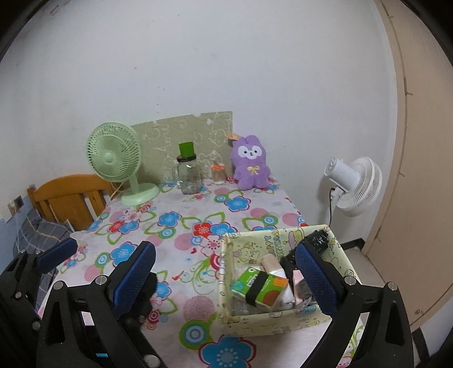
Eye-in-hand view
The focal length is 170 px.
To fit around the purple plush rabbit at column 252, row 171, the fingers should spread 12 cm.
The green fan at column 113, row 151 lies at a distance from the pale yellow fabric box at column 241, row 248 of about 48 cm.
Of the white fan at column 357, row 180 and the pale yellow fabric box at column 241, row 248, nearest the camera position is the pale yellow fabric box.
